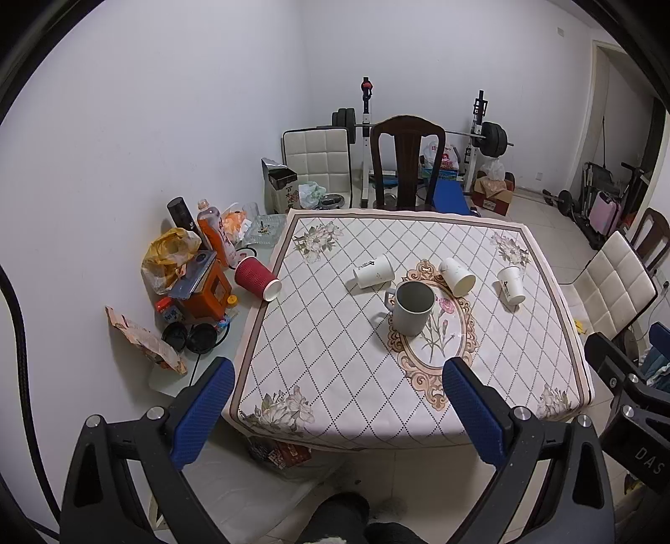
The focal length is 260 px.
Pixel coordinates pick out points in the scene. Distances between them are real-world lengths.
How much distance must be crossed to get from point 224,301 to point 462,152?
252.9cm

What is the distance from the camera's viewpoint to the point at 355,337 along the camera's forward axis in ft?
1.847

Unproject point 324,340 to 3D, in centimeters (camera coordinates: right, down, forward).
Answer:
(-2.7, 12.6, 56.4)

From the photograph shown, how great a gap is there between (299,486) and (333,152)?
5.232 feet

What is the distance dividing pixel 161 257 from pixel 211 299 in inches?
6.92

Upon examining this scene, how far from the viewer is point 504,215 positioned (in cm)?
199.9

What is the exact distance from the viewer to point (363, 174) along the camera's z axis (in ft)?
7.928

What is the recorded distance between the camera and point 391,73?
1591 millimetres

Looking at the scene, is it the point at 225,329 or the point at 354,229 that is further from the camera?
the point at 354,229

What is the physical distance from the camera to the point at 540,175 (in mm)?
2027

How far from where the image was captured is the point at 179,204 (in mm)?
562

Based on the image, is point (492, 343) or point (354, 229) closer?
point (492, 343)

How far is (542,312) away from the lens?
543 millimetres

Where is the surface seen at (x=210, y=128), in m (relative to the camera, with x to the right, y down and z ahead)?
(-0.446, -0.548, 0.702)

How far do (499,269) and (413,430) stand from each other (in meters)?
0.528

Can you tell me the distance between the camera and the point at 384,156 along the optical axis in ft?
7.559

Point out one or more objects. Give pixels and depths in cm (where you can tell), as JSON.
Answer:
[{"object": "yellow bag", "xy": [169, 257], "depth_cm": 55.4}, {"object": "grey mug", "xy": [411, 308]}, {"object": "orange bottle", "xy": [214, 232], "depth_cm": 64.3}, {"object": "red paper cup", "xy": [256, 279], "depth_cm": 61.2}, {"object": "dark wooden chair", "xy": [406, 163], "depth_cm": 127.1}, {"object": "table", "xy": [336, 398], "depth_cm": 47.4}]

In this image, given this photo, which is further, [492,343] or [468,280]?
[468,280]
